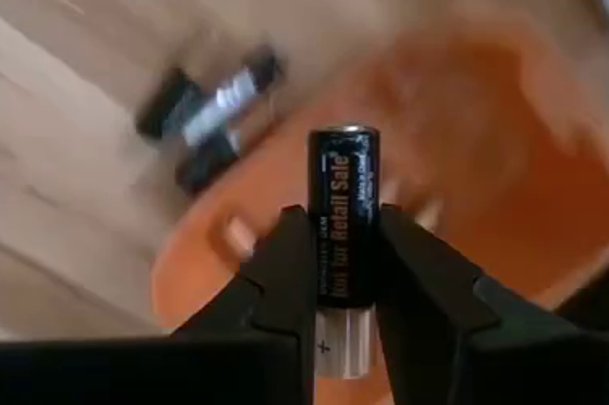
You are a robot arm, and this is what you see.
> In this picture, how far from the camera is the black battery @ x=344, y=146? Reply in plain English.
Judging by eye, the black battery @ x=344, y=146 is 93 millimeters from the camera.
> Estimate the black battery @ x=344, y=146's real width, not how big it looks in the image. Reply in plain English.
The width of the black battery @ x=344, y=146 is 12 millimeters.
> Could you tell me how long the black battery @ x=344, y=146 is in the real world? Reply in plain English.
The length of the black battery @ x=344, y=146 is about 32 millimeters.
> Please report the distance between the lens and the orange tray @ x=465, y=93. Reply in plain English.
The picture puts the orange tray @ x=465, y=93 at a depth of 217 millimeters.
